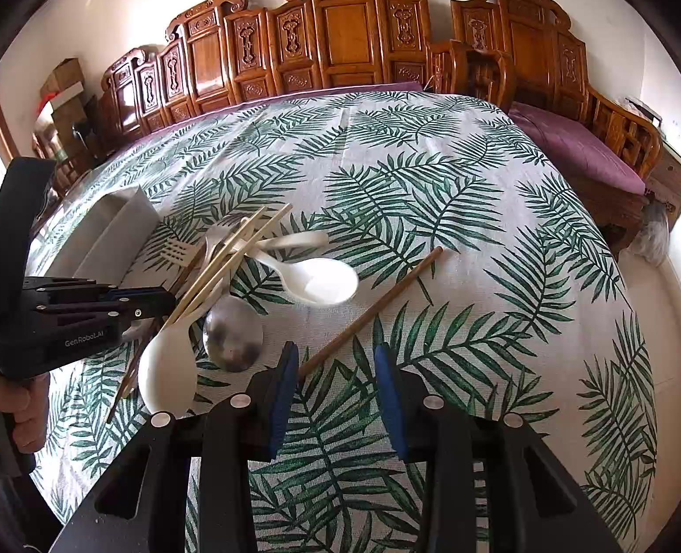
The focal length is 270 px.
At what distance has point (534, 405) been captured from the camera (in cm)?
11.3

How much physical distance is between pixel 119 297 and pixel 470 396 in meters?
0.227

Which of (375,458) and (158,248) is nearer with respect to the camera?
(375,458)

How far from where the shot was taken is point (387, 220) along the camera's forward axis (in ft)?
0.712

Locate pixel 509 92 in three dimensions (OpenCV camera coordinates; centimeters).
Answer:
(40.6, -44.4, 44.0)

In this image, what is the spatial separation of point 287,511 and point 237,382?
83mm

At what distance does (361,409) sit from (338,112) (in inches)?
17.63

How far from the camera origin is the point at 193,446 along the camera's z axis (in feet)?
0.194

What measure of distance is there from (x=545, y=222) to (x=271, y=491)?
0.299 m

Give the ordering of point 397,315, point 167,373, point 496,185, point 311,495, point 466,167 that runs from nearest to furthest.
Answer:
point 311,495
point 167,373
point 397,315
point 496,185
point 466,167

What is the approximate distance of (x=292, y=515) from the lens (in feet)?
0.315

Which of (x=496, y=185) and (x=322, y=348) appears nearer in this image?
(x=322, y=348)

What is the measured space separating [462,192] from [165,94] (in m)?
1.636

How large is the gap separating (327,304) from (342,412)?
0.067 metres

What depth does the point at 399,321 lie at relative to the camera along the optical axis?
0.160m

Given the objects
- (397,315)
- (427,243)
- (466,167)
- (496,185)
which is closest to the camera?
(397,315)

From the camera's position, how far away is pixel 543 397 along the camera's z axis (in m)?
0.115

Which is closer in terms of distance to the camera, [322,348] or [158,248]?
[322,348]

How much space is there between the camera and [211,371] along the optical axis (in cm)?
15.2

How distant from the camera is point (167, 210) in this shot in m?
0.283

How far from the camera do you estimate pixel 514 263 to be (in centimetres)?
17.6

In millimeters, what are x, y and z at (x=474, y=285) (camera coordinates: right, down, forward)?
(92, 6, 169)

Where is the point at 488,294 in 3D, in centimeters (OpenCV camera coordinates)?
(10.0, 1.1, 16.4)
